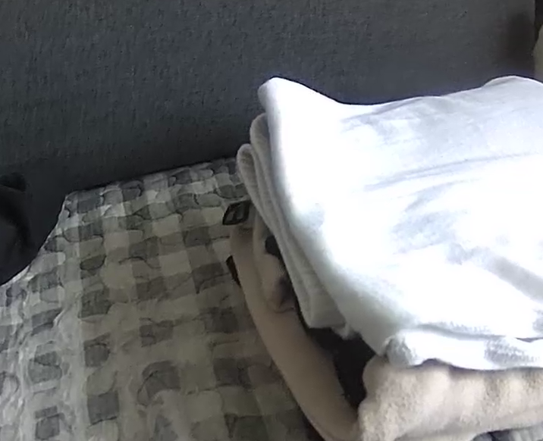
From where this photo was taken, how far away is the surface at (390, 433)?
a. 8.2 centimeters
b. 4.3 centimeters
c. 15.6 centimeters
c
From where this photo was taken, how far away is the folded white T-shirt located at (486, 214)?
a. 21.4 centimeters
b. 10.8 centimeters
a
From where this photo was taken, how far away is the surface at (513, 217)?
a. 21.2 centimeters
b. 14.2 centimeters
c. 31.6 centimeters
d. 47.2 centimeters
a
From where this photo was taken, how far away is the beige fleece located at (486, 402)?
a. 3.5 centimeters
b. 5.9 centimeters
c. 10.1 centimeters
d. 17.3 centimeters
d
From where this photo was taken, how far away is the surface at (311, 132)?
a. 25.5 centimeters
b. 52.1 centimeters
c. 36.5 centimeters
a
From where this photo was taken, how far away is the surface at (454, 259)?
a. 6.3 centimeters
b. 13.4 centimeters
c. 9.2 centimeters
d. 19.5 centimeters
d
